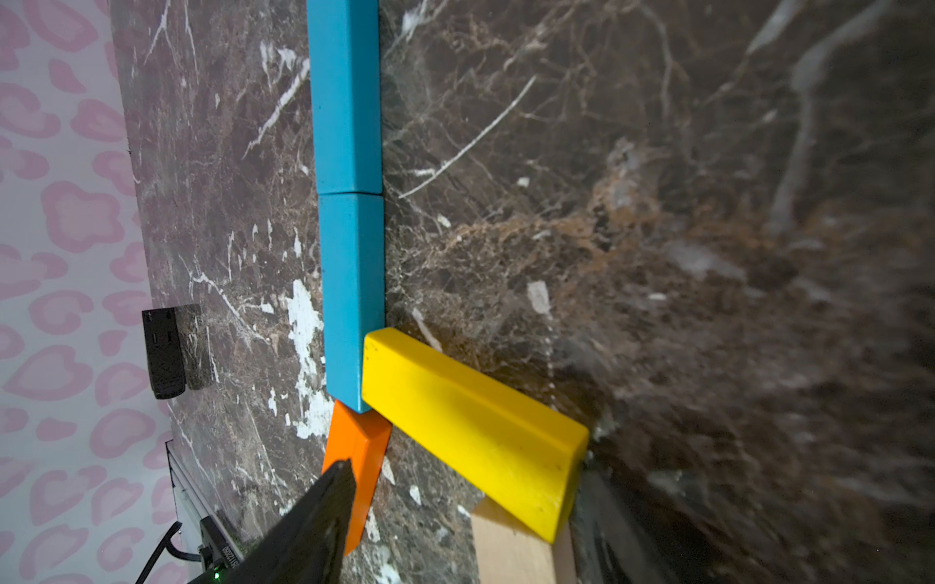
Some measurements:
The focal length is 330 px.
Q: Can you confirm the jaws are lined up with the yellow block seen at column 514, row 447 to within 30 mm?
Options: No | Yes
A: Yes
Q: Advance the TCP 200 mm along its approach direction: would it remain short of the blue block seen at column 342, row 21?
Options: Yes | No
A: No
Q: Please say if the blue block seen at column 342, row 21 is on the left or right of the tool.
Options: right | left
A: left
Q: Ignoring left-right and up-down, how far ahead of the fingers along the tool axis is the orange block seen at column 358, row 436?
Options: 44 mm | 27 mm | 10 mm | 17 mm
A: 44 mm
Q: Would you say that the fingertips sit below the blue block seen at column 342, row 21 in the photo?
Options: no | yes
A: yes
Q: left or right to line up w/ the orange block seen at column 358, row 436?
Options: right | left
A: left
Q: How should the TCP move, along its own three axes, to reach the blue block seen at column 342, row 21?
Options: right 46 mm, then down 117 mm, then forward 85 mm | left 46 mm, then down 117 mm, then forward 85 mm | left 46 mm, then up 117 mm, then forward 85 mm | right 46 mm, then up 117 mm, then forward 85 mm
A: left 46 mm, then up 117 mm, then forward 85 mm
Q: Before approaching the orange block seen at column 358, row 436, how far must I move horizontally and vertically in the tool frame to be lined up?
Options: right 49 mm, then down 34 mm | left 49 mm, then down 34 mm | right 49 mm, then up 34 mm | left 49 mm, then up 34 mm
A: left 49 mm, then down 34 mm
